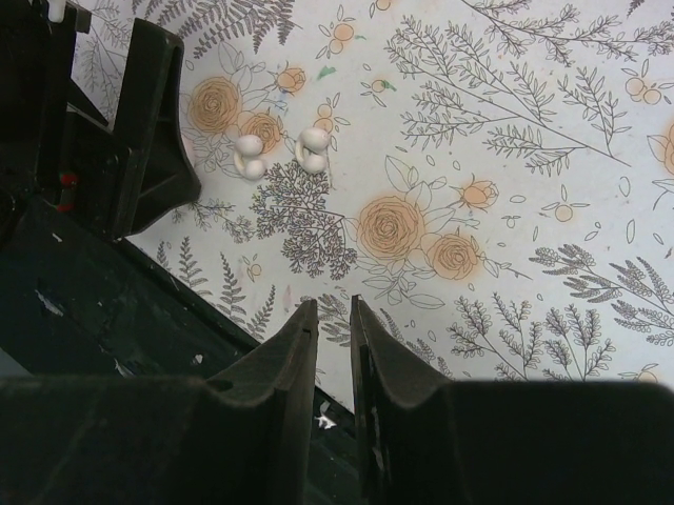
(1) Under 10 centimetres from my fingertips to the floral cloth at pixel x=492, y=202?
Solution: no
